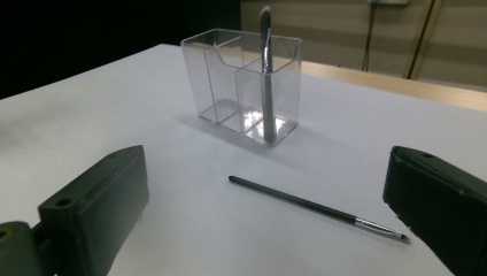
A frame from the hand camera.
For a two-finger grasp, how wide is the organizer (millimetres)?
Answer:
130 mm
